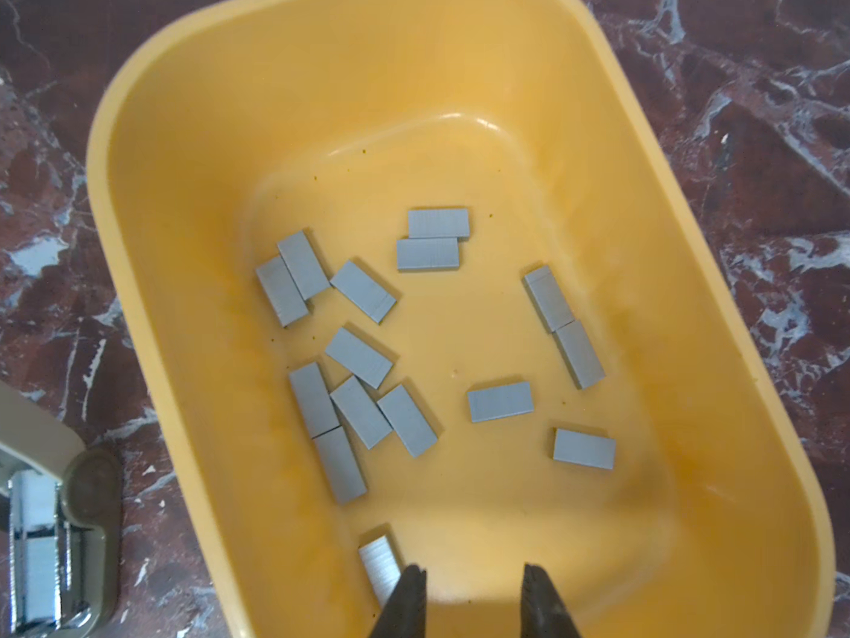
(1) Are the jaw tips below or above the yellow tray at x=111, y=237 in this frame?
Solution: below
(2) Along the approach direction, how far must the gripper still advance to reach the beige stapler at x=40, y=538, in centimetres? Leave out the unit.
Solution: 4.2
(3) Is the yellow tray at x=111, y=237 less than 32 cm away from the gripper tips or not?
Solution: yes
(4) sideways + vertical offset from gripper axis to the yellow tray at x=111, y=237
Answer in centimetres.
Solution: left 9.8 and up 6.3
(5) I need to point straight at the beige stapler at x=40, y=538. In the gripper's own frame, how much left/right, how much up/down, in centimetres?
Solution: left 15.2 and down 3.4
